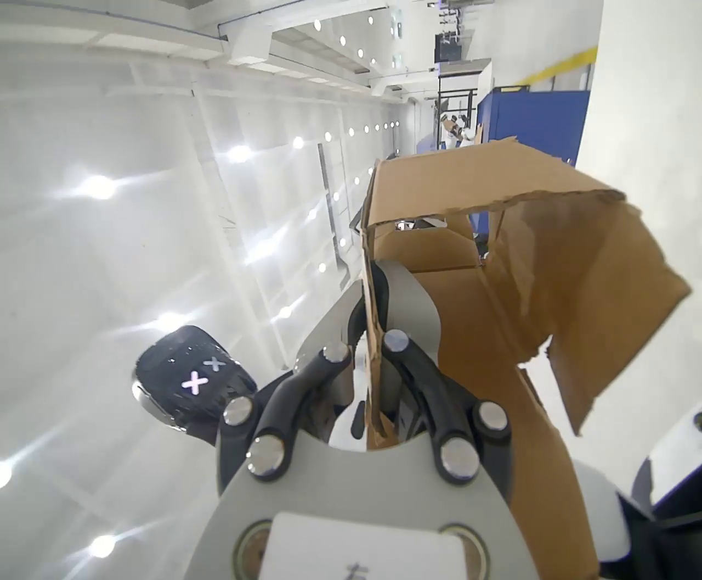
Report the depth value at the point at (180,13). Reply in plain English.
Seen from the camera, the point at (180,13) lies at a depth of 3.25 m.

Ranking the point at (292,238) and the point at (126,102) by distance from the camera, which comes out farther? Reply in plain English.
Of the point at (292,238) and the point at (126,102), the more remote from the camera is the point at (292,238).

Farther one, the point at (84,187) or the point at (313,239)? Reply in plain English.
In this photo, of the point at (84,187) and the point at (313,239), the more distant one is the point at (313,239).

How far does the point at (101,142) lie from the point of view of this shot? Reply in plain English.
From where the picture was taken, the point at (101,142) is about 2.73 m away.

